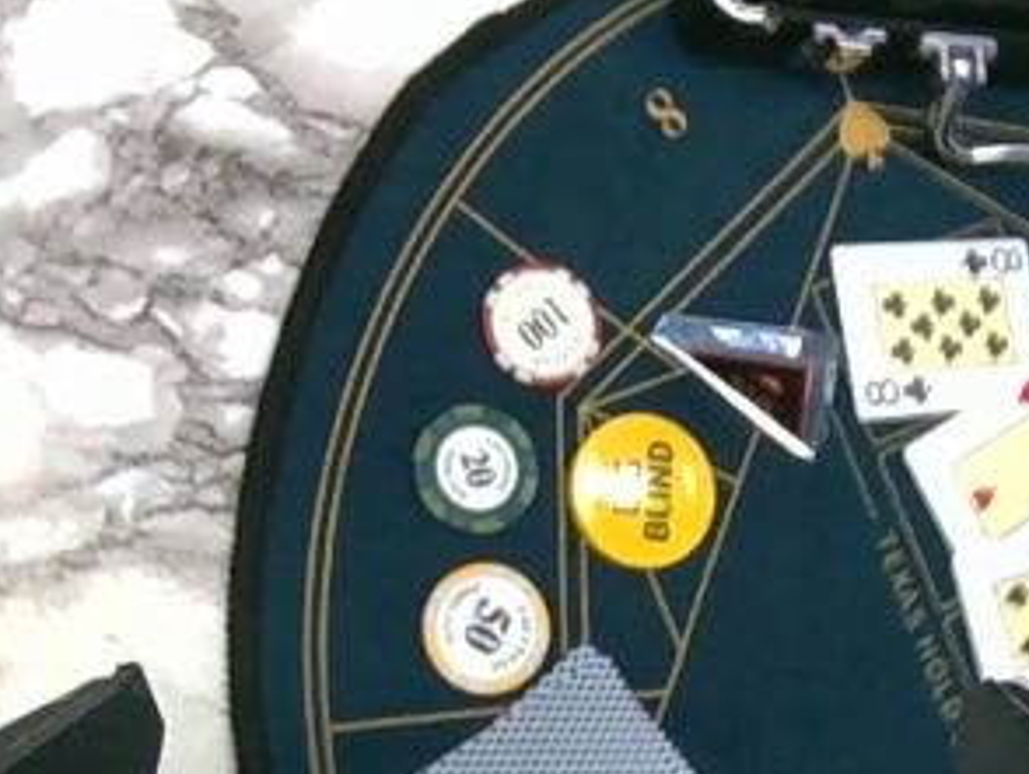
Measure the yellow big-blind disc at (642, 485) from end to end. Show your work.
Actual size ≈ 5.0 cm
Edges: (642, 415), (642, 569)
Apparent size = 569 − 415 = 154 px
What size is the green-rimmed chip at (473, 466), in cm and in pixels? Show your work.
Actual size ≈ 3.9 cm
Edges: (432, 425), (521, 514)
Apparent size = √((521 − 432)² + (514 − 425)²) = 126 px
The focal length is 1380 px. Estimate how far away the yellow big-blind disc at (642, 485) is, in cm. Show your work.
Distance from the camera = focal length × actual size / apparent size = 1380 × 5.0 / 154 = 44.8 cm
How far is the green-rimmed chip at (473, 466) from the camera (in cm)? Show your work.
Distance from the camera = focal length × actual size / apparent size = 1380 × 3.9 / 126 = 42.7 cm
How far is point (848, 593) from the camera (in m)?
0.475
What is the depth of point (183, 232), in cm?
40.7
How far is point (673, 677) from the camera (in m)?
0.446
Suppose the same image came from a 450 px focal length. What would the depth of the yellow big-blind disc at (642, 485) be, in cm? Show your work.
Distance from the camera = focal length × actual size / apparent size = 450 × 5.0 / 154 = 14.6 cm
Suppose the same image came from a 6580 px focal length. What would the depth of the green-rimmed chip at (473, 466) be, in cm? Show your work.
Distance from the camera = focal length × actual size / apparent size = 6580 × 3.9 / 126 = 203.7 cm
